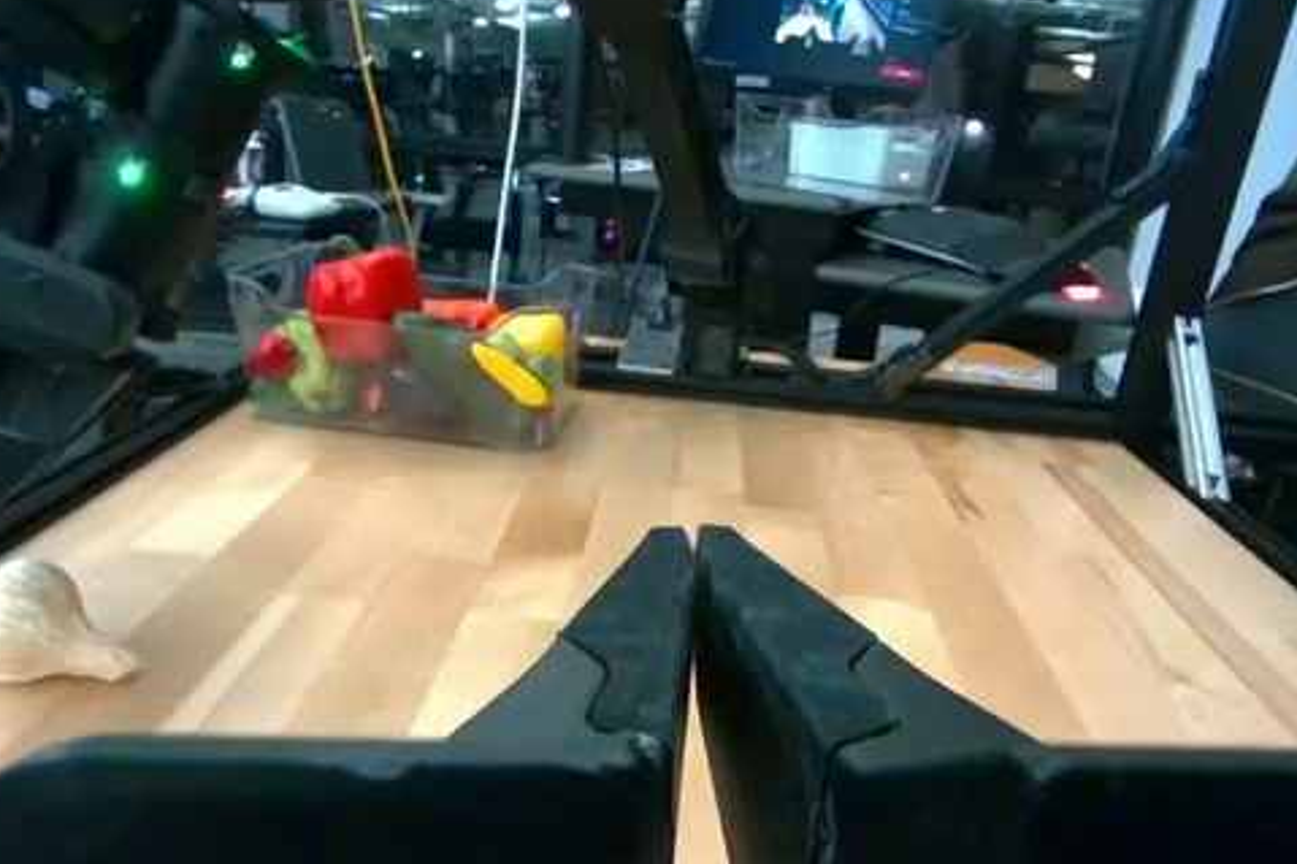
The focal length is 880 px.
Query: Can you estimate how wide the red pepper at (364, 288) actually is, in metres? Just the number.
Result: 0.078
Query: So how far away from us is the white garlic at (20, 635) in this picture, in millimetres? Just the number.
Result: 338
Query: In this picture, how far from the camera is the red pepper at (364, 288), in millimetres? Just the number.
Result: 615
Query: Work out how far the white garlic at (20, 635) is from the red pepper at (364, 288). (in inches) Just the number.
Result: 13.0
